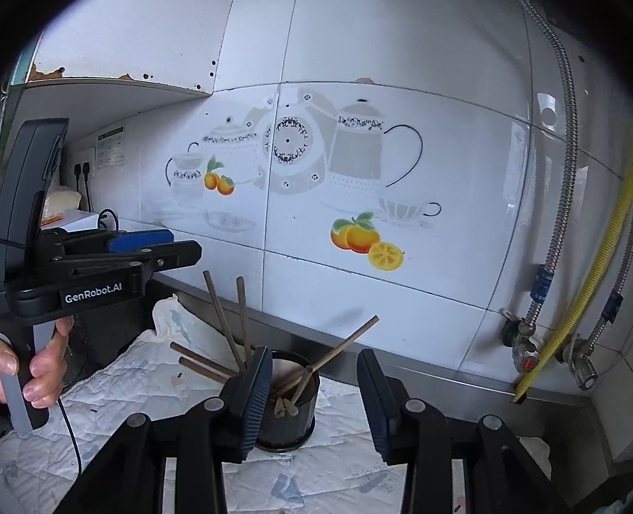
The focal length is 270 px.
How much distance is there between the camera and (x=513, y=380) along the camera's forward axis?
0.303 meters

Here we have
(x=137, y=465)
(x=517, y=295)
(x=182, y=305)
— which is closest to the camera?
(x=137, y=465)

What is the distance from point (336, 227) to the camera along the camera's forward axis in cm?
35.0

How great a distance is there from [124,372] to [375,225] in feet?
1.632

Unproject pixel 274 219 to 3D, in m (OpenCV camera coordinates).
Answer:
(-0.060, -0.055, 0.379)

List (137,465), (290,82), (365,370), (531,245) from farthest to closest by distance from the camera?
(290,82) → (531,245) → (365,370) → (137,465)

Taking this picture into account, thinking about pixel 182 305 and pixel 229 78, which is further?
pixel 182 305

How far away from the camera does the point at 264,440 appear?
297 millimetres

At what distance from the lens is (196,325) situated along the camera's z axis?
46.0 cm

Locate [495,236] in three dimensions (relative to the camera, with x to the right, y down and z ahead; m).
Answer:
(0.222, -0.030, 0.275)

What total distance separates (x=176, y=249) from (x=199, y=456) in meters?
0.149

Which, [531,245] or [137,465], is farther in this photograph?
[531,245]

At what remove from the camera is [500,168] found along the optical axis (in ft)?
0.821

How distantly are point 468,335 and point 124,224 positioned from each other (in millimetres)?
748

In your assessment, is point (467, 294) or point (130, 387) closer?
point (467, 294)

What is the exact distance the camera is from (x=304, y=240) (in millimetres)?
372

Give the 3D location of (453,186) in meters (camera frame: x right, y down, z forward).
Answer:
(0.163, -0.087, 0.281)

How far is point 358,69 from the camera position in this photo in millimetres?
275

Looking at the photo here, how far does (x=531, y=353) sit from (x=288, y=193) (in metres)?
0.377

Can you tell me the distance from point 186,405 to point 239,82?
1.685 feet

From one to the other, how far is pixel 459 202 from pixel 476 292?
0.392ft

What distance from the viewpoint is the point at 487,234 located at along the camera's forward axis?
0.278m

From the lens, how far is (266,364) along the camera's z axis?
0.347 feet
